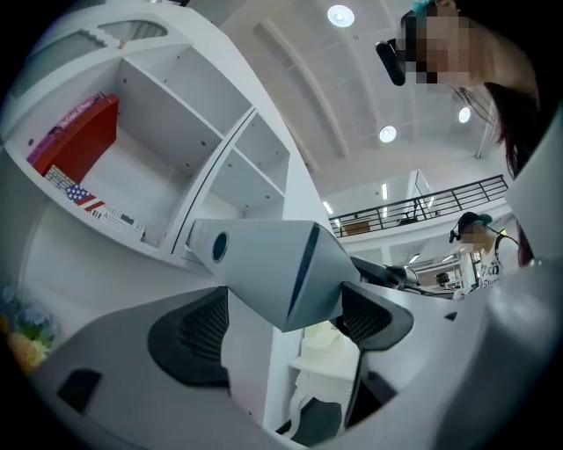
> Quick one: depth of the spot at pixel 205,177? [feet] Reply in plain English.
Looks like 0.9 ft.
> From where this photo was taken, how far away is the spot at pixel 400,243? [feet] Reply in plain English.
Depth: 9.7 ft.
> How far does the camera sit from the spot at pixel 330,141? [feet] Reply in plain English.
The spot at pixel 330,141 sits about 15.2 ft away.
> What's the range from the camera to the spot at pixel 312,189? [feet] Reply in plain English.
The spot at pixel 312,189 sits about 5.8 ft away.
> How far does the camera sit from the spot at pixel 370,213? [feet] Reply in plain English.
Its depth is about 13.8 ft.
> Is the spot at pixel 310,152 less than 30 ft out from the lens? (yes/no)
Yes
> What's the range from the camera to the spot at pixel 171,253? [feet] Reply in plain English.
Roughly 0.6 ft from the viewpoint.
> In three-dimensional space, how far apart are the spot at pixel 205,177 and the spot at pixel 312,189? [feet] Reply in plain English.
roughly 5.4 ft
